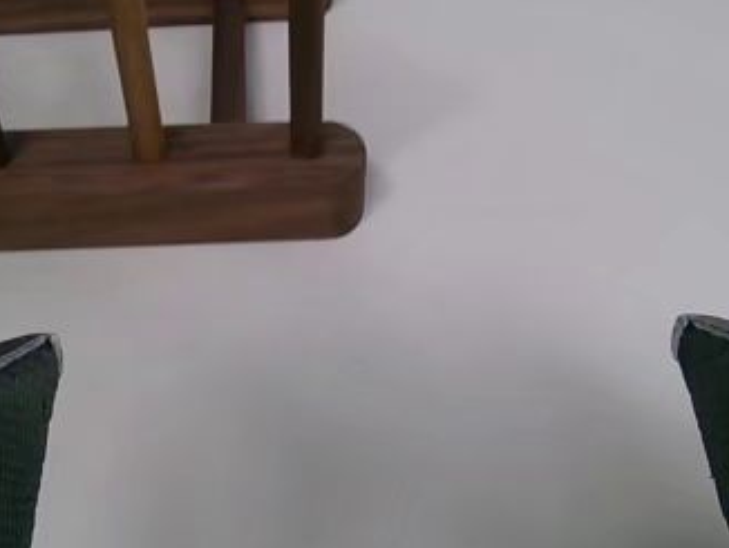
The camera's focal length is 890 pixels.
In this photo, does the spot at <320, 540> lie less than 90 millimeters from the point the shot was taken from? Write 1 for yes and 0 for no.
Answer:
0
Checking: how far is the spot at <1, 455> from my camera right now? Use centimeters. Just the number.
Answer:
8.0
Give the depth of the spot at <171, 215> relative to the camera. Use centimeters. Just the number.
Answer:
20.4
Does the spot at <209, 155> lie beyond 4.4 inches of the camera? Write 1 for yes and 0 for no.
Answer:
1
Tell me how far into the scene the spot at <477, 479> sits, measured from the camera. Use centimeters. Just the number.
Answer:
16.5
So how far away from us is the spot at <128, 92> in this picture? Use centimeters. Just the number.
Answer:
19.2
